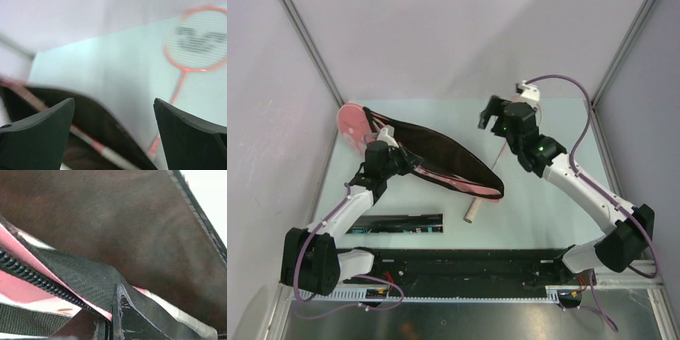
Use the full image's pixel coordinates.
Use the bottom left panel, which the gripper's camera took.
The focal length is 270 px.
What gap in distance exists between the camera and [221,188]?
0.56 metres

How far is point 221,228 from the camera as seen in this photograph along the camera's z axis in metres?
0.54

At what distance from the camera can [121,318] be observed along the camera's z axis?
0.10 metres

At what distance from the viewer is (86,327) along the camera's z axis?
0.09 meters

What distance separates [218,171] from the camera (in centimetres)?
55.4

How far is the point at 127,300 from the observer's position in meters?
0.12

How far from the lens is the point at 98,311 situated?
0.334ft
